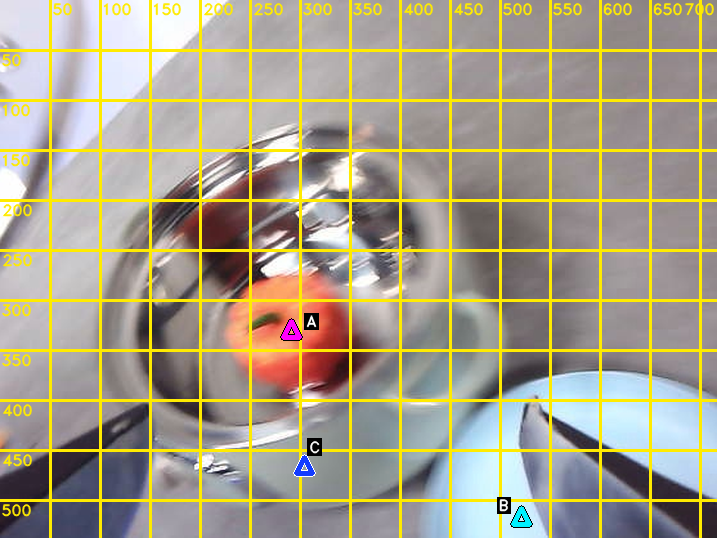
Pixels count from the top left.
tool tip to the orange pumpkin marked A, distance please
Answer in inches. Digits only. 9.1
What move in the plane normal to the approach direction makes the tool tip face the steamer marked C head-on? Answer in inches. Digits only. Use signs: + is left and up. [0.7, -4.7]
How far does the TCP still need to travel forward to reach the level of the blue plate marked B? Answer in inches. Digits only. 6.5
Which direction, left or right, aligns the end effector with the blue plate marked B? right
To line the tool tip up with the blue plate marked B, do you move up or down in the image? down
